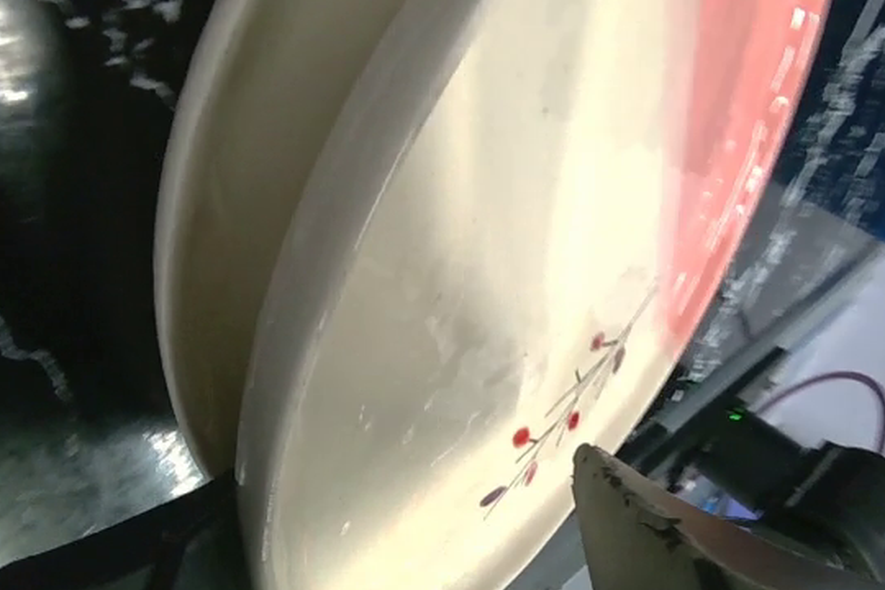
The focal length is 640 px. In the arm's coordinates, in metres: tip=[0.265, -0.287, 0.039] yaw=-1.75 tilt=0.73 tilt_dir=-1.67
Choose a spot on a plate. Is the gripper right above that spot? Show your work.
Plate: pixel (530, 197)
Where the gripper would land: (421, 441)
Offset right in the image: about 0.037 m
Offset up in the image: about 0.046 m
Image right, in the arm's axes = (cos(yaw), sin(yaw)) = (cos(-1.75), sin(-1.75)) = (-0.178, -0.984)
Image up, in the arm's axes = (-sin(yaw), cos(yaw)) = (0.984, -0.178)
Move = offset right * image right + offset up * image up = 0.037 * (-0.178, -0.984) + 0.046 * (0.984, -0.178) = (0.039, -0.045) m
New position = tip + move = (0.265, -0.287) + (0.039, -0.045) = (0.304, -0.332) m
Length of the move = sqrt(0.039^2 + (-0.045)^2) = 0.060 m
Lined up (within 0.02 m)? 0.060 >= 0.02, so no
